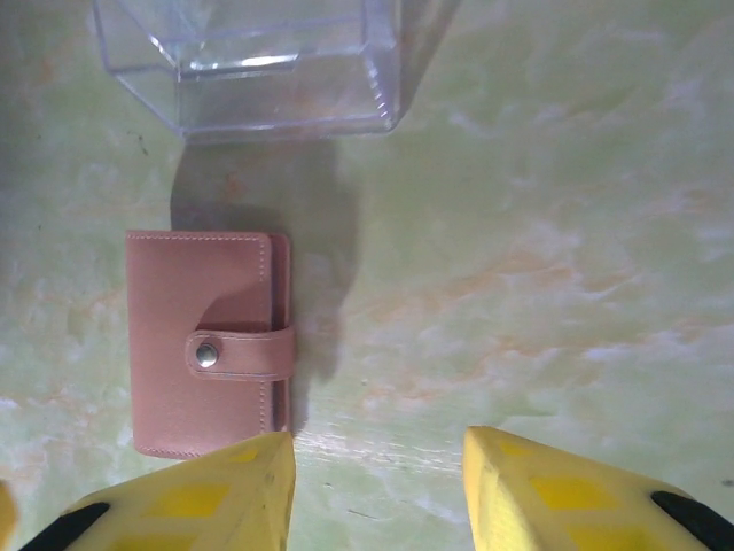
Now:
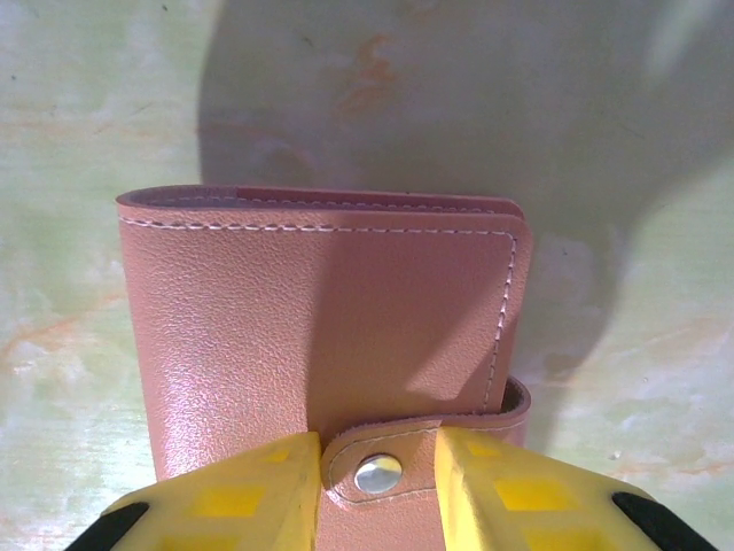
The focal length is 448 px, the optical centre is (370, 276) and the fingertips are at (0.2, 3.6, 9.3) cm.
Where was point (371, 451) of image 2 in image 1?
[202, 342]
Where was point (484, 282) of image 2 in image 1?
[250, 261]
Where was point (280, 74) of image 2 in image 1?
[198, 186]
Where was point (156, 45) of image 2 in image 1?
[158, 178]
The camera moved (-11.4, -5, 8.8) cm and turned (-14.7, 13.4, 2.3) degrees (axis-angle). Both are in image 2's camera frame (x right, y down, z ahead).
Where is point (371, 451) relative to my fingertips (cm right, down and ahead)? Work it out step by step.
In image 1: (202, 342)
Lens distortion: small
With the camera's turn undone = (202, 342) rotated by (14.7, -13.4, -2.3) degrees = (71, 237)
Shift in x = 71 - 371 = -300 px
Pixels from centre = 71 - 370 = -299 px
Depth = (focal length · move right - pixels from centre · move ahead) / shift = (448 · (-11.4) - (-299) · 8.8) / (-300) = (-5107.2 - (-2631.2)) / (-300) = -2476 / (-300) = 8.3 cm
Right of the camera = (x - centre x) · depth / focal length = (371 - 370) · 8.3 / 448 = 0.0 cm
Down from the camera = (y - centre y) · depth / focal length = (451 - 276) · 8.3 / 448 = 3.2 cm
Offset = (right, down, depth) - fingertips = (0.0, 3.2, 8.3) - (0.2, 3.6, 9.3) = (-0.2, -0.4, -1.0) cm
Is that point where the fingertips would close? yes
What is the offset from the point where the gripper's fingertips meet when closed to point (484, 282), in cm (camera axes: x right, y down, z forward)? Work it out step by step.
In image 1: (250, 261)
Lens distortion: small
With the camera's turn undone = (250, 261) rotated by (14.7, -13.4, -2.3) degrees = (116, 142)
Shift in x = 116 - 484 = -368 px
Pixels from centre = 116 - 370 = -254 px
Depth = (focal length · move right - pixels from centre · move ahead) / shift = (448 · (-11.4) - (-254) · 8.8) / (-368) = (-5107.2 - (-2235.2)) / (-368) = -2872 / (-368) = 7.8 cm
Right of the camera = (x - centre x) · depth / focal length = (484 - 370) · 7.8 / 448 = 2.0 cm
Down from the camera = (y - centre y) · depth / focal length = (282 - 276) · 7.8 / 448 = 0.1 cm
Offset = (right, down, depth) - fingertips = (2.0, 0.1, 7.8) - (0.2, 3.6, 9.3) = (1.8, -3.5, -1.5) cm
Is that point where the fingertips would close? no
